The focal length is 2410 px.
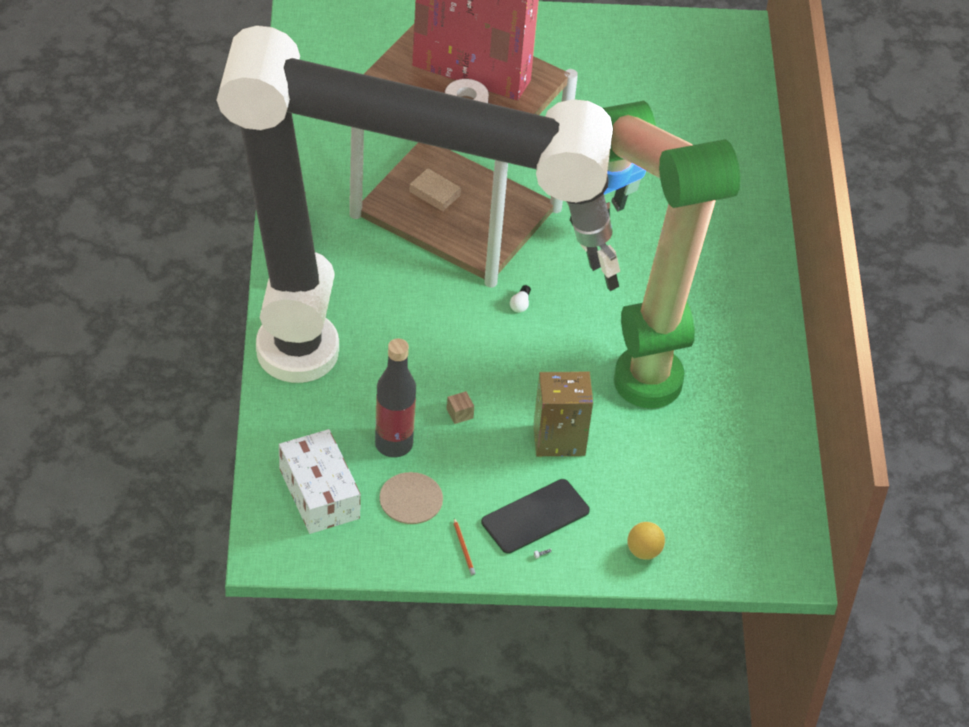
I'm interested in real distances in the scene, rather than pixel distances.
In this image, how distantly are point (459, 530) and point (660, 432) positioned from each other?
380 millimetres

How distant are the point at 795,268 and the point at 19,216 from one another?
1.828 meters

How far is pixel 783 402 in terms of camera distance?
385.7 cm

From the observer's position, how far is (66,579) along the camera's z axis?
14.720ft

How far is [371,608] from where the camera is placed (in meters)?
4.483

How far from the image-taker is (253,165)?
11.507 ft

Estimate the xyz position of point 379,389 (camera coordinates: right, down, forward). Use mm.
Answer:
(-158, 40, 3641)

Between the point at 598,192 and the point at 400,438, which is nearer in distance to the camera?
the point at 598,192

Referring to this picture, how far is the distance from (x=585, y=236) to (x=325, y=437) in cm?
51.0

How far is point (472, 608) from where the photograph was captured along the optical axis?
449.6 centimetres

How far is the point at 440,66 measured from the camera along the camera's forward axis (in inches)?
150.97

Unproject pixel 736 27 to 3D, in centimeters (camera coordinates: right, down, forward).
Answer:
(46.3, -62.0, 443.4)

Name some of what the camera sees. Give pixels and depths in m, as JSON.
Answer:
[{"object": "bulb", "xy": [521, 300], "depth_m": 3.928}, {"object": "coaster", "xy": [411, 497], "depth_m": 3.686}]

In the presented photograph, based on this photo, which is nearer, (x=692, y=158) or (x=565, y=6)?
(x=692, y=158)

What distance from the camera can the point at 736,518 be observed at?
12.145 feet

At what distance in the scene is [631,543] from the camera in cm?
361.2

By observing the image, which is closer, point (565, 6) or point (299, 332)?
point (299, 332)

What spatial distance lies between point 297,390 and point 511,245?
0.467m
